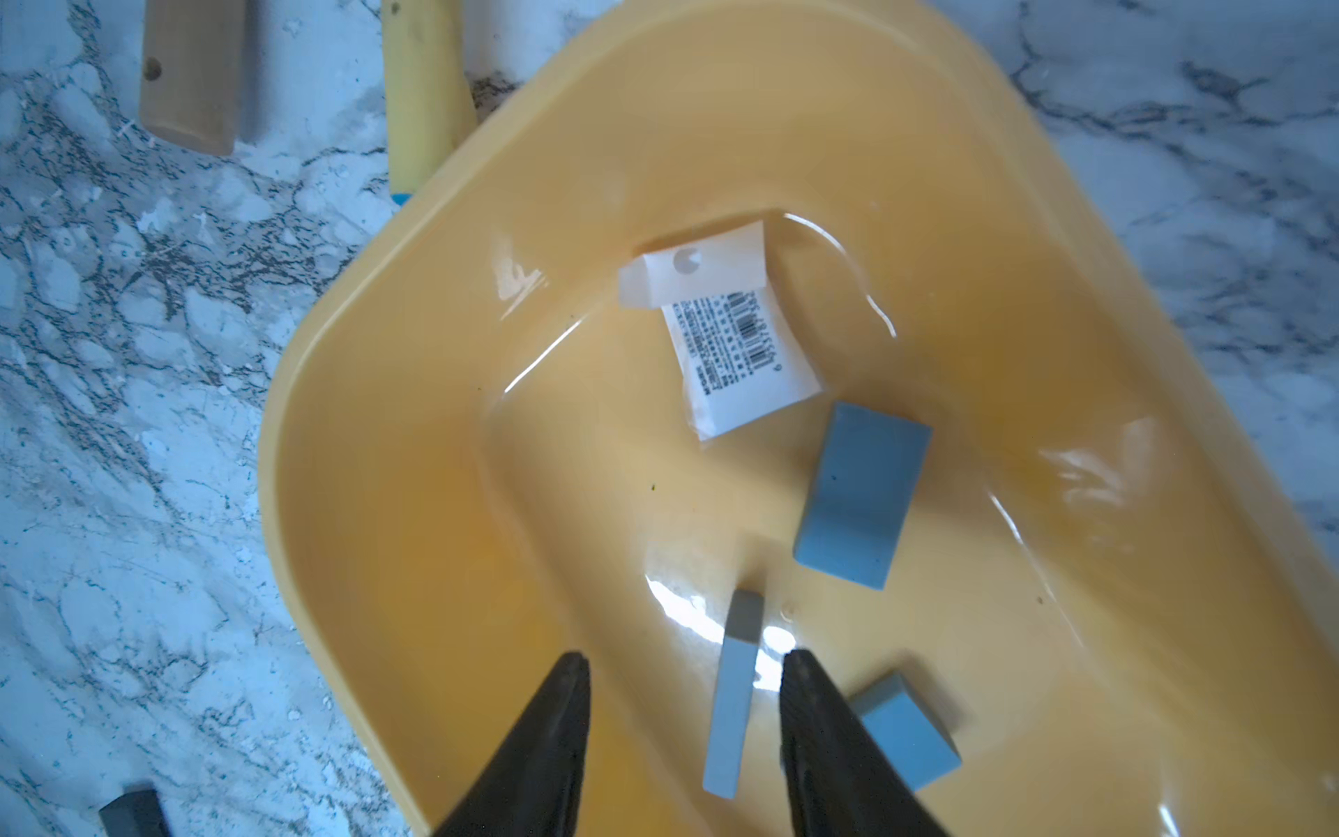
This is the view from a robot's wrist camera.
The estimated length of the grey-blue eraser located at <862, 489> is 43 mm.
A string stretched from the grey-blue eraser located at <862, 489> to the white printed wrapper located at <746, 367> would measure 43 mm.
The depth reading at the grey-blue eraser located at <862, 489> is 125 mm.
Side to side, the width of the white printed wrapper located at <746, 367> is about 31 mm.
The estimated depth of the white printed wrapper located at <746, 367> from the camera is 129 mm.
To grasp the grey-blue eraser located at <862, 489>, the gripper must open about 25 mm.
